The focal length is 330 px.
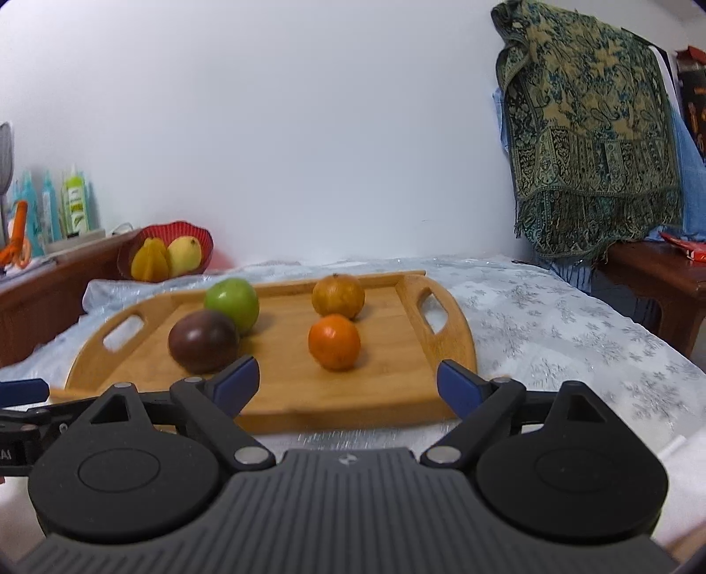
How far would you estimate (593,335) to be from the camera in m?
0.277

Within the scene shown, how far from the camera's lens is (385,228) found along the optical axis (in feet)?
2.468

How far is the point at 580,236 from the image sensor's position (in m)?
0.583

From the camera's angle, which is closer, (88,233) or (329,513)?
(329,513)

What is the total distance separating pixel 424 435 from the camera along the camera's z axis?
0.193 meters

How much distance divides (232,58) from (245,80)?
7.9 centimetres

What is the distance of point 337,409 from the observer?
0.189 meters

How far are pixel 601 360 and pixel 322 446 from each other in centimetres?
25.7

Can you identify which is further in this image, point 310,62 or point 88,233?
point 310,62

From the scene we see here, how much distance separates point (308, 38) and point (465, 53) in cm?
37.8

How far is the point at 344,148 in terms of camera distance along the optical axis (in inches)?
27.58

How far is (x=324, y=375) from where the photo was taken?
10.05 inches

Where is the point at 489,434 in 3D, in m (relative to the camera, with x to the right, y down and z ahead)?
(0.032, 0.035, 0.065)

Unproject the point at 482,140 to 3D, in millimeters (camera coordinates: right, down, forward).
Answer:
(316, -337, 683)

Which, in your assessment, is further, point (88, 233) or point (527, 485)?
point (88, 233)

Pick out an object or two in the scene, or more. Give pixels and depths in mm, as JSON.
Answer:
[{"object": "silvery tablecloth", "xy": [552, 327], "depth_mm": 303}, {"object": "tray", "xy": [283, 389], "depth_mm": 239}]

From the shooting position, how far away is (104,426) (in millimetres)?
55

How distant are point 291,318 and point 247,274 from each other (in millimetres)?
304
